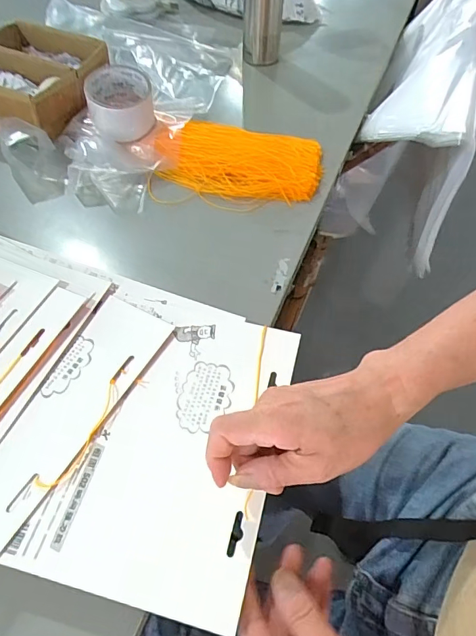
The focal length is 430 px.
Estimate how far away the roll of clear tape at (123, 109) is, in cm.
57.7
